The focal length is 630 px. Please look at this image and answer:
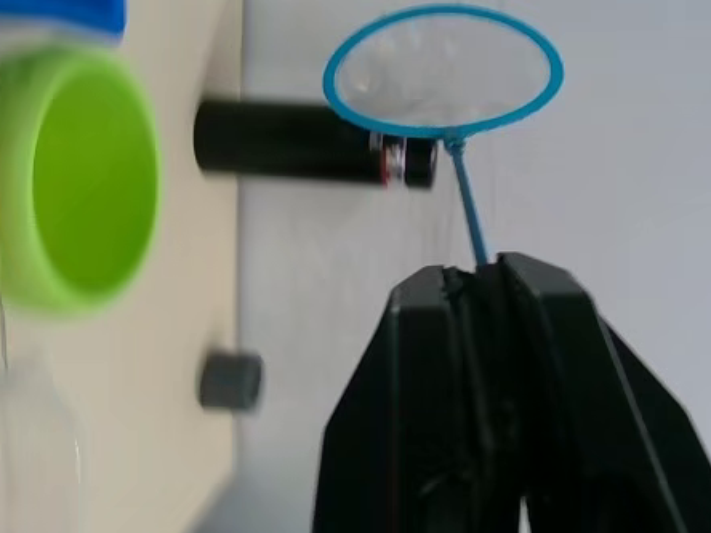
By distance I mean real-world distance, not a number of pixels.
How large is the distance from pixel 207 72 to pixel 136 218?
0.25 metres

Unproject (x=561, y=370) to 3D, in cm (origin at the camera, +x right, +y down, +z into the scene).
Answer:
(2.1, 1.1, 6.3)

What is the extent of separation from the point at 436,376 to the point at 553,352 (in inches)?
0.50

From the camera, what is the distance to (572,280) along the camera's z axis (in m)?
0.08

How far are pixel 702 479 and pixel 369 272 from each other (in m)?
0.58

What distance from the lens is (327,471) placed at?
2.51 inches

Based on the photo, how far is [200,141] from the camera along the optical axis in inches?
20.43

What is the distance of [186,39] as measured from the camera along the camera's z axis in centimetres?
49.0

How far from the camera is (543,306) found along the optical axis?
0.07 metres

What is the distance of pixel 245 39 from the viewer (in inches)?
24.27

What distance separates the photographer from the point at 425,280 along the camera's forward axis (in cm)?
8.4

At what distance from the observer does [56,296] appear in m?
0.27

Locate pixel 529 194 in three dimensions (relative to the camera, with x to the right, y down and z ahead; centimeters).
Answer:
(16.5, -6.8, 58.5)

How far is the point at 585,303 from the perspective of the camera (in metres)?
0.07

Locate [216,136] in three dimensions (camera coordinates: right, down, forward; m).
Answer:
(-0.112, -0.105, 0.517)
